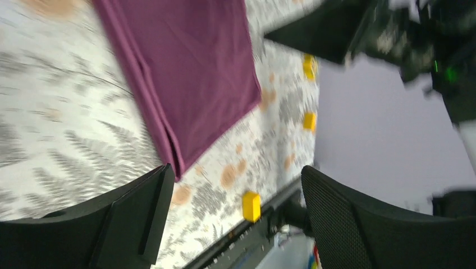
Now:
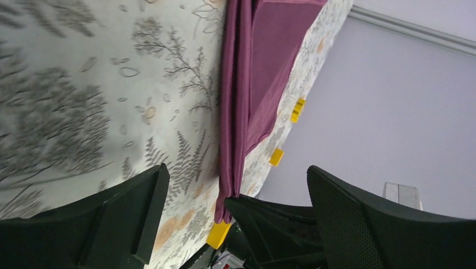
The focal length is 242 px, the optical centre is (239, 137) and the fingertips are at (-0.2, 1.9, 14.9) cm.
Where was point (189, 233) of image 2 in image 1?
[201, 208]
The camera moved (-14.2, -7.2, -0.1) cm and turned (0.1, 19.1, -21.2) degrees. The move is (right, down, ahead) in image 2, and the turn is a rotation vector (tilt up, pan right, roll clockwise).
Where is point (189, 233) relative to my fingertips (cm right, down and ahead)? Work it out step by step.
Same point in image 1: (201, 208)
Lens distortion: small
Without the rotation = (201, 208) rotated by (-0.1, -19.1, 21.2) degrees = (84, 181)
Disparity in x = 84 - 189 = -105 px
Pixels from centre = 84 - 239 = -155 px
Depth = (focal length * move right - pixels from centre * move ahead) / disparity = (242 * (-14.2) - (-155) * (-0.1)) / (-105) = (-3436.4 - 15.5) / (-105) = -3451.9 / (-105) = 32.9 cm
Right of the camera = (x - centre x) * depth / focal length = (189 - 239) * 32.9 / 242 = -6.8 cm
Down from the camera = (y - centre y) * depth / focal length = (233 - 137) * 32.9 / 242 = 13.1 cm
From the fingertips = (right, down, depth) - fingertips = (-6.8, 13.1, 32.9) - (-0.2, 1.9, 14.9) = (-6.6, 11.2, 18.0) cm
Between the fingers? no
